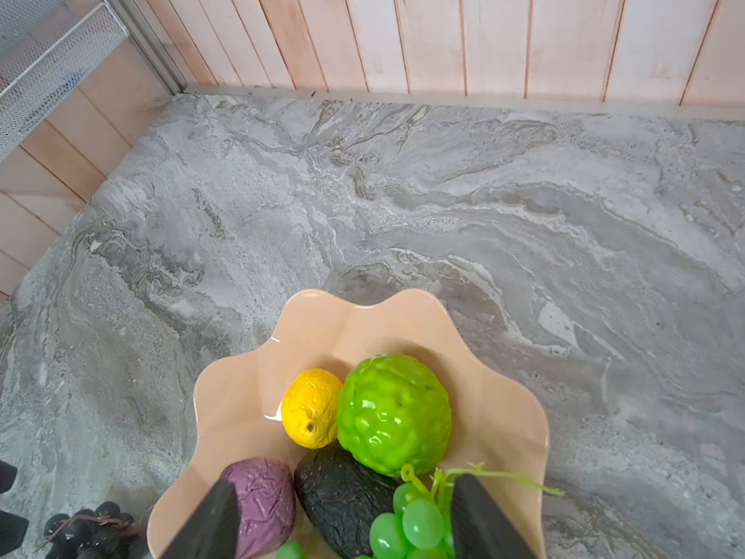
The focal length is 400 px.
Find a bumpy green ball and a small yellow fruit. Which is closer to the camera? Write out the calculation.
Bumpy green ball: at (393, 415), depth ≈ 23.0 cm
Small yellow fruit: at (309, 405), depth ≈ 27.2 cm
Compare the depths: 23.0 < 27.2
Closer: bumpy green ball
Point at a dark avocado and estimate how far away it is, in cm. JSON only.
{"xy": [345, 494], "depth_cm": 24.2}
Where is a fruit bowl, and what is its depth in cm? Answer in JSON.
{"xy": [329, 333], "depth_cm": 32.0}
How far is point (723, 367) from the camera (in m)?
0.26
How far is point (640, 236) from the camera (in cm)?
31.5
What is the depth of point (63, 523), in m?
0.31
